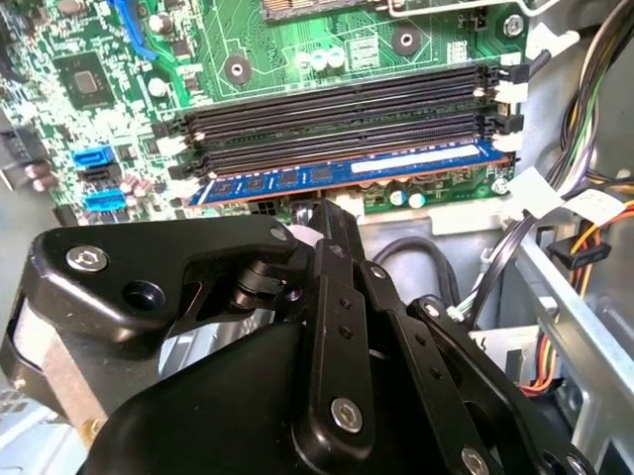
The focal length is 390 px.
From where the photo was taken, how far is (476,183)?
0.199m

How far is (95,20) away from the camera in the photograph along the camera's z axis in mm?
167

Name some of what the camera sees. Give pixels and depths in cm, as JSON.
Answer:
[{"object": "green motherboard", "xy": [248, 41], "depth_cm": 16.9}, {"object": "ram", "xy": [338, 175], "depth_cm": 17.0}]

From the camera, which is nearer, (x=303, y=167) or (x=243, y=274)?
(x=243, y=274)

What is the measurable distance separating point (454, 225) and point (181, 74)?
0.159 meters

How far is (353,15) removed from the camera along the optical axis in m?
0.163

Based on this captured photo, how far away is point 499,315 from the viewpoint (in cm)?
24.6

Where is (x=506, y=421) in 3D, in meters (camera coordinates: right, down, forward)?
(0.043, 0.042, 0.088)

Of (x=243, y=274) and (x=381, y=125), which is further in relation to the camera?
(x=381, y=125)

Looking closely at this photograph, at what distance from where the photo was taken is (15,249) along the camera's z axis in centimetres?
19.2

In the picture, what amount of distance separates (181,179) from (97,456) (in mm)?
153

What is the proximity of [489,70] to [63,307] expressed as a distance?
0.553 feet

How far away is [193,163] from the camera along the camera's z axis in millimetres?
185

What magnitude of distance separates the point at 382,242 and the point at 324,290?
0.465 feet

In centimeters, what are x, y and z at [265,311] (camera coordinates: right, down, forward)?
(-1.5, 2.2, 11.7)

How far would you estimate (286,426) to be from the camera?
6.4cm

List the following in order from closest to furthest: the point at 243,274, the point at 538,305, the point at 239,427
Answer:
the point at 239,427, the point at 243,274, the point at 538,305

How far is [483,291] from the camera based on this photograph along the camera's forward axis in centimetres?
18.7
